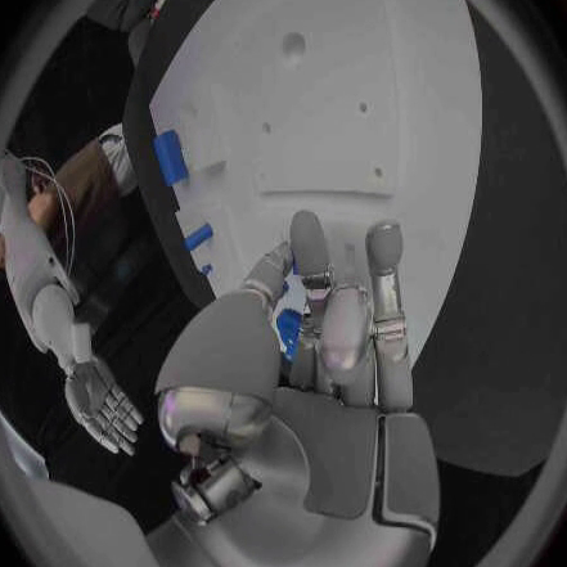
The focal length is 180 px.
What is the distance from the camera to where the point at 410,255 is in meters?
0.101

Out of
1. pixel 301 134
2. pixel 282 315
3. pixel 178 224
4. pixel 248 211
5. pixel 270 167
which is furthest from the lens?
pixel 178 224

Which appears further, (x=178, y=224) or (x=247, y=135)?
(x=178, y=224)

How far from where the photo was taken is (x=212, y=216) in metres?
0.199

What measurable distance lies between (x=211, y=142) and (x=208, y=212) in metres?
0.076

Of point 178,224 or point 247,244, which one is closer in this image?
point 247,244

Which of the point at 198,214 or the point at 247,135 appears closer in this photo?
the point at 247,135

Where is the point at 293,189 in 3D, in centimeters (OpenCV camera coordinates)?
(0.8, -5.6, 12.3)

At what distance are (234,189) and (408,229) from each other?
0.526 feet

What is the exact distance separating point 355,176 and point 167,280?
138.7 centimetres

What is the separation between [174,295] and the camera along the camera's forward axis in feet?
4.057

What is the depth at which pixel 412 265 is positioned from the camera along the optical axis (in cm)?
10.3

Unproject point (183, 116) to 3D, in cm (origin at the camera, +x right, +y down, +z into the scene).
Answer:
(-10.4, -13.9, 13.2)

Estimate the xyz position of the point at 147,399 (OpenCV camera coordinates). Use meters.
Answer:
(-0.700, 0.466, 0.654)

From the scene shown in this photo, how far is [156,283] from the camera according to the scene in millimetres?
1070

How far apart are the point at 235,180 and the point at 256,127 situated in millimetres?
57

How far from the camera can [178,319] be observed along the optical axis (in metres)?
1.035

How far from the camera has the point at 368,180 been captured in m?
0.090

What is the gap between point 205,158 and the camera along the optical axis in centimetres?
14.0

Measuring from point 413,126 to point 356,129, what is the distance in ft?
0.107

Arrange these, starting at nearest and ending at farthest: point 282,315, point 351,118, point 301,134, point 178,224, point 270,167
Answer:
point 351,118 → point 301,134 → point 270,167 → point 282,315 → point 178,224

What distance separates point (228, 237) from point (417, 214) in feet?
0.640

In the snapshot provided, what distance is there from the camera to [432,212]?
80mm
